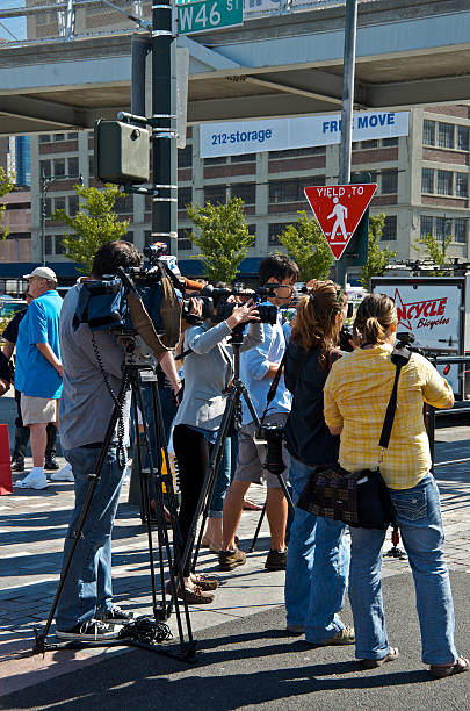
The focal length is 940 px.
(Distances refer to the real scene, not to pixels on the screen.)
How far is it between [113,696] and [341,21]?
40.3 ft

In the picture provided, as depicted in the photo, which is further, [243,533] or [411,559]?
[243,533]

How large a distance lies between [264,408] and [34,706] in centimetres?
294

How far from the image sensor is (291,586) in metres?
5.03

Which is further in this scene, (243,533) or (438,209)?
(438,209)

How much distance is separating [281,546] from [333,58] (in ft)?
32.2

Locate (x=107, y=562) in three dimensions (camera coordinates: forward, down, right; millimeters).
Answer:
(5020, 1105, -681)

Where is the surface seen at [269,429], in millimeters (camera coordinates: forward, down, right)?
(5723, 448, 212)

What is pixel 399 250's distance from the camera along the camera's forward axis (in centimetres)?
6294

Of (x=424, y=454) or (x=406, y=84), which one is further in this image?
(x=406, y=84)

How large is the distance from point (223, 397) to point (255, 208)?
65472 mm

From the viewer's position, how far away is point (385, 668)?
453cm

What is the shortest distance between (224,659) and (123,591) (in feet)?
4.31

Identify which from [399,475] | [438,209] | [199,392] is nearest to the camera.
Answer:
[399,475]

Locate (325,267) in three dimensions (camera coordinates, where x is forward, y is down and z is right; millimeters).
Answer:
(54812, -5103, 5272)

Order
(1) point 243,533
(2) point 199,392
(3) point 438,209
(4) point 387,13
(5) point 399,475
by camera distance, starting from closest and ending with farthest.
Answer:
1. (5) point 399,475
2. (2) point 199,392
3. (1) point 243,533
4. (4) point 387,13
5. (3) point 438,209

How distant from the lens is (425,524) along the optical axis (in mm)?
4383

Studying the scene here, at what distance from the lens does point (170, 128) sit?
796cm

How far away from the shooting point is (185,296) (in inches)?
212

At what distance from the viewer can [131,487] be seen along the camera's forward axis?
8.52 metres

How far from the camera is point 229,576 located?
615 centimetres

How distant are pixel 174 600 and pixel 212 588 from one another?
1.20m

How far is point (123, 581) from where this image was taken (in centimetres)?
605
